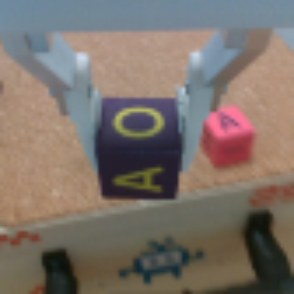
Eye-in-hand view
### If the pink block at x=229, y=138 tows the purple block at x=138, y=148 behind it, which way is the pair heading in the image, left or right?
Right

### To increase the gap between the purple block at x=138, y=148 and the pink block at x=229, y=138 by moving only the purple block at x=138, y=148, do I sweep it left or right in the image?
Left

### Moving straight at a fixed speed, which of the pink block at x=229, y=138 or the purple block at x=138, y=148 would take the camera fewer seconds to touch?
The purple block

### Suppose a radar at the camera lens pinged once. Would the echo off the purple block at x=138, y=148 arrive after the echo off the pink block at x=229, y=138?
No

